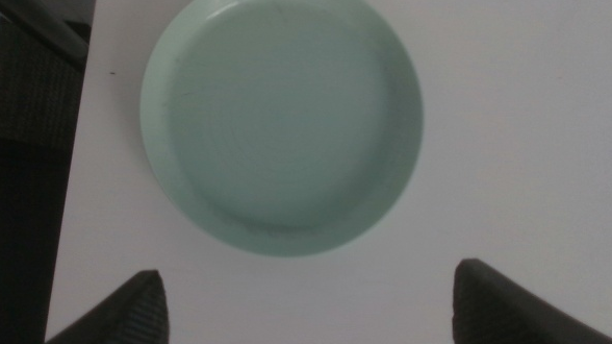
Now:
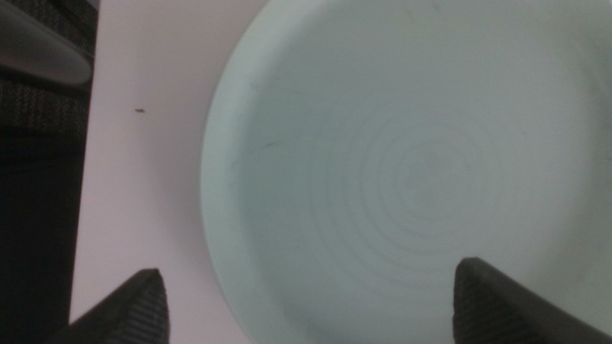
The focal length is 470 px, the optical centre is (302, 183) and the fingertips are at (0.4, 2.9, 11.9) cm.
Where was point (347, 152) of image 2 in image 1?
[233, 100]
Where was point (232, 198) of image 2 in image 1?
[163, 124]
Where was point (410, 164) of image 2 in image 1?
[271, 108]
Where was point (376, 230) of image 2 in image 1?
[251, 147]
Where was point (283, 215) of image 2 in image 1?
[194, 137]
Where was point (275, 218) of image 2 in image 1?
[190, 139]
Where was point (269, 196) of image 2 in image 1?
[186, 125]
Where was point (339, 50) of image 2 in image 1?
[228, 42]
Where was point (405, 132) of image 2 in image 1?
[268, 90]
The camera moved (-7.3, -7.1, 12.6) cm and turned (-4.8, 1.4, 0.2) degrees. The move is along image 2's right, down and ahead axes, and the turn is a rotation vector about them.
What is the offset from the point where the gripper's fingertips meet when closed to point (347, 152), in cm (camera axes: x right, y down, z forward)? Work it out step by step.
Same point in image 1: (233, 100)
Lens distortion: small
Corrected for the turn = (233, 100) rotated by (4.8, -1.4, -0.2) degrees = (219, 59)
Shift in x = 219 - 347 = -128 px
Pixels from centre = 219 - 302 = -83 px
Depth = (focal length * move right - pixels from centre * move ahead) / shift = (470 * (-7.3) - (-83) * 12.6) / (-128) = (-3431 - (-1045.8)) / (-128) = -2385.2 / (-128) = 18.6 cm
Right of the camera = (x - centre x) * depth / focal length = (347 - 302) * 18.6 / 470 = 1.8 cm
Down from the camera = (y - centre y) * depth / focal length = (152 - 183) * 18.6 / 470 = -1.2 cm
Offset = (right, down, depth) - fingertips = (1.8, -1.2, 18.6) - (0.4, 2.9, 11.9) = (1.4, -4.1, 6.7) cm
If I closed now, would that point be between the fingertips? no
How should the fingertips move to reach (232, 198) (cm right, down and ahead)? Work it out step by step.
Same point in image 1: (163, 124)
Lens distortion: small
Corrected for the turn = (163, 124) rotated by (4.8, -1.4, -0.2) degrees = (148, 83)
Shift in y = 83 - 198 = -115 px
Pixels from centre = 83 - 183 = -100 px
Depth = (focal length * move down - pixels from centre * move ahead) / shift = (470 * (-7.1) - (-100) * 12.6) / (-115) = (-3337 - (-1260)) / (-115) = -2077 / (-115) = 18.1 cm
Right of the camera = (x - centre x) * depth / focal length = (232 - 302) * 18.1 / 470 = -2.7 cm
Down from the camera = (y - centre y) * depth / focal length = (198 - 183) * 18.1 / 470 = 0.6 cm
Offset = (right, down, depth) - fingertips = (-2.7, 0.6, 18.1) - (0.4, 2.9, 11.9) = (-3.1, -2.3, 6.2) cm
If I closed now, would that point be between the fingertips? no
